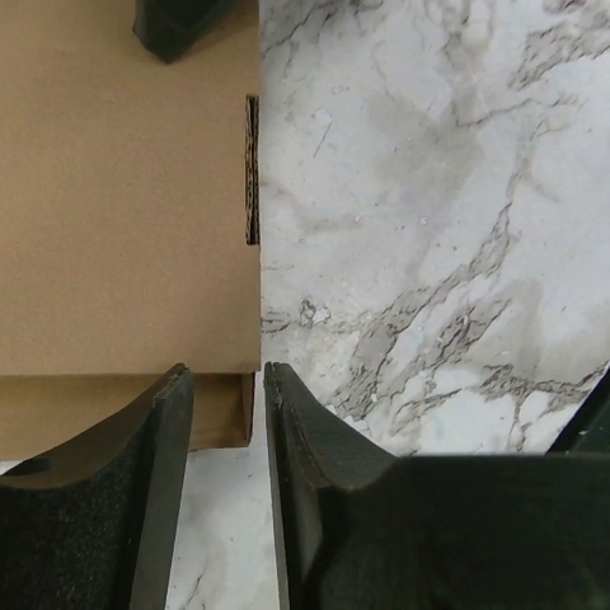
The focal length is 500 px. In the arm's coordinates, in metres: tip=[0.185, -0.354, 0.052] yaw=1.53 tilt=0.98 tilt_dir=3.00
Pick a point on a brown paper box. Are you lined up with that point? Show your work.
Brown paper box: pixel (46, 250)
Where the gripper would land if it went straight down: (225, 372)
Offset right in the picture ≈ -0.054 m
Offset up in the picture ≈ 0.037 m
Picture right, in the arm's axes = (cos(yaw), sin(yaw)) = (cos(1.53), sin(1.53)) = (0.041, 0.999)
Picture up, in the arm's axes = (-sin(yaw), cos(yaw)) = (-0.999, 0.041)
Move = offset right × picture right + offset up × picture up = -0.054 × (0.041, 0.999) + 0.037 × (-0.999, 0.041) = (-0.039, -0.052) m
Goal = tip + move = (0.185, -0.354) + (-0.039, -0.052) = (0.146, -0.406) m
Distance to move = √((-0.039)² + (-0.052)²) = 0.065 m
Lined up (within 0.02 m)? 0.065 ≥ 0.02, so no
